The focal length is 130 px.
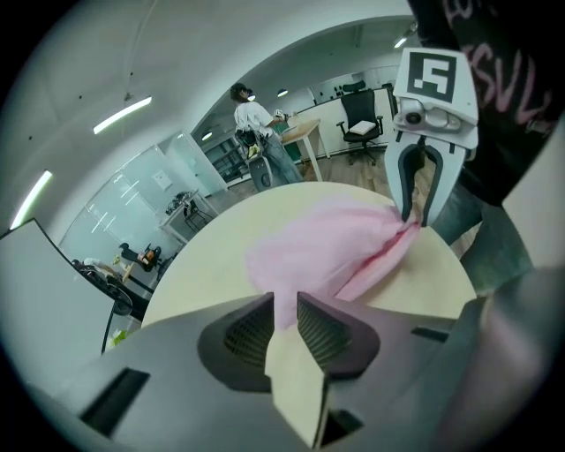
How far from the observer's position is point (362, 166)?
1616 mm

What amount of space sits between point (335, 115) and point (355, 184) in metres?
1.299

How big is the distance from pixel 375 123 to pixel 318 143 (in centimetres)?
102.7

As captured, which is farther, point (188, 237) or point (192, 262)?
point (188, 237)

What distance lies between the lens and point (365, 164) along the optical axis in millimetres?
1612

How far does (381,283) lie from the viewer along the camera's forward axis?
15.5 centimetres

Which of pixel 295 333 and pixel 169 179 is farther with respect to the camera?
pixel 169 179

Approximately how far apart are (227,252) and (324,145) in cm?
250.6

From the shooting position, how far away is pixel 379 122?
133.1 centimetres

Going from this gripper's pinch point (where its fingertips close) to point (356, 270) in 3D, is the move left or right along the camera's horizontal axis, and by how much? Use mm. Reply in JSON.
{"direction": "right", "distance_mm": 105}

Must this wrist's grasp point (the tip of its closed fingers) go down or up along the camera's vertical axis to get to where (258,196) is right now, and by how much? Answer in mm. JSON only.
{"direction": "up", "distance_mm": 191}

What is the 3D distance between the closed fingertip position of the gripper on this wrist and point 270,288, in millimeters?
141

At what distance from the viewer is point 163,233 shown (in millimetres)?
2581

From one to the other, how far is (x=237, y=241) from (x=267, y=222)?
0.117m

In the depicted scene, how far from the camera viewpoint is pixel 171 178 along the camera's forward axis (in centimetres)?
271.9

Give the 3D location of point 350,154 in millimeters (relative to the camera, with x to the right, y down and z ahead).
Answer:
(1177, -1288, 1994)

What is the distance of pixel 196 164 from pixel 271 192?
4.445 meters

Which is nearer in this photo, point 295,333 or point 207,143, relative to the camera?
point 295,333

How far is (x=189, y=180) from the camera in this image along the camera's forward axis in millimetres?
3833

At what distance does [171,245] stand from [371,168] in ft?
14.105

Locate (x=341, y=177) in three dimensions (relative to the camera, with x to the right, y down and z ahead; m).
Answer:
(0.804, -0.686, 1.667)

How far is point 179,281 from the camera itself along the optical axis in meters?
0.411

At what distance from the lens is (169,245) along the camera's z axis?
2.695m

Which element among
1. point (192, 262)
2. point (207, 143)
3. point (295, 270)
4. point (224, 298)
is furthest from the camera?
point (207, 143)

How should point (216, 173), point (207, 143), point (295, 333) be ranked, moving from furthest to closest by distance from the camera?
point (207, 143)
point (216, 173)
point (295, 333)

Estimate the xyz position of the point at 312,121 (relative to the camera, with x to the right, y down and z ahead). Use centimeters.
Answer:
(48.5, -173.7, 179.7)

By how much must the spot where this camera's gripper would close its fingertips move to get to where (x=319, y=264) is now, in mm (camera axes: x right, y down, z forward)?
(55, 9, 107)
